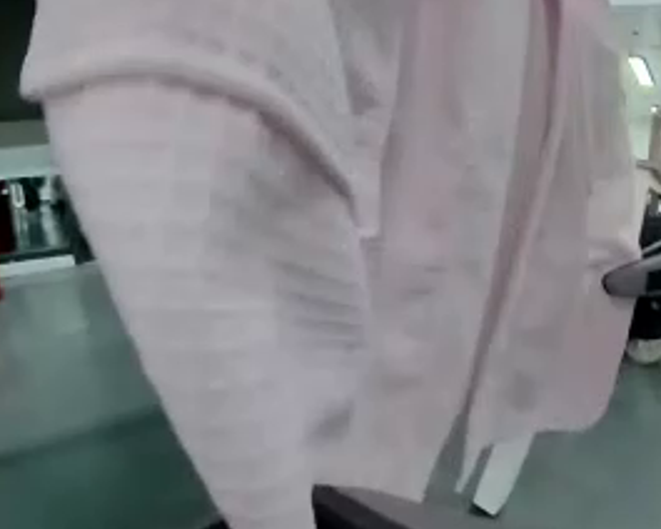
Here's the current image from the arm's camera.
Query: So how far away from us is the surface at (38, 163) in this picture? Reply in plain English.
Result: The camera's distance to the surface at (38, 163) comes out to 2.06 m.
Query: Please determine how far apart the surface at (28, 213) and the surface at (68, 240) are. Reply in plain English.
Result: The distance separating the surface at (28, 213) and the surface at (68, 240) is roughly 0.33 m.
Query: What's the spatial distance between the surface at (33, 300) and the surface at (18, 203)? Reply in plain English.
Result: In the real scene, the surface at (33, 300) and the surface at (18, 203) are separated by 1.10 m, point to point.
